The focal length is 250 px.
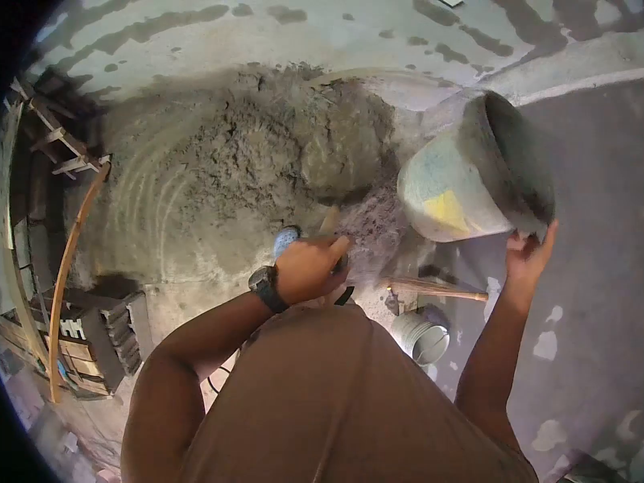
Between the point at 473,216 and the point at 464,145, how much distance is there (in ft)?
0.485

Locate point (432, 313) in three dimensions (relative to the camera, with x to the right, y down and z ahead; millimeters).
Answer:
(787, 527, 1614)

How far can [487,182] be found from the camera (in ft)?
1.083

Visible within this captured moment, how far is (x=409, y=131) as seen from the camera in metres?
1.416

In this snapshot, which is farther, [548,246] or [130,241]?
[130,241]

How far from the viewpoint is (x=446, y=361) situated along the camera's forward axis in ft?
4.672

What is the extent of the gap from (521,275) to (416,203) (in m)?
0.289

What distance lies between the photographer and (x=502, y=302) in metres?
0.348

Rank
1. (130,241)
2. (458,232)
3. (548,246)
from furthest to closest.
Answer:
1. (130,241)
2. (458,232)
3. (548,246)

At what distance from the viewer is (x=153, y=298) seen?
3.901 ft

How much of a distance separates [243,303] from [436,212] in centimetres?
43.1

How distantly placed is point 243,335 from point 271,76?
1.208 meters

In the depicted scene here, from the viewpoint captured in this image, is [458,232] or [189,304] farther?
[189,304]

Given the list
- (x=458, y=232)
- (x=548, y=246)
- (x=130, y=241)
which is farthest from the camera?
(x=130, y=241)

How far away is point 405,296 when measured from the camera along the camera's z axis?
5.125ft

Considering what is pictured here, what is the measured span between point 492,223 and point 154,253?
152.0cm

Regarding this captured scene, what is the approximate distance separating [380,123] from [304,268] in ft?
3.999

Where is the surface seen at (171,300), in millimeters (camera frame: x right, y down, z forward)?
(-900, 340, 1234)

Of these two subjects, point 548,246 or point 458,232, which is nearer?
point 548,246

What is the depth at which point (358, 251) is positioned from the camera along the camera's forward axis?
1.465 metres

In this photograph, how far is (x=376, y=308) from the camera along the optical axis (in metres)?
1.517

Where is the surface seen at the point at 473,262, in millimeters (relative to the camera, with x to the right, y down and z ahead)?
(852, 122, 1206)

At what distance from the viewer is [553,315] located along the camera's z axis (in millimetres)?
662
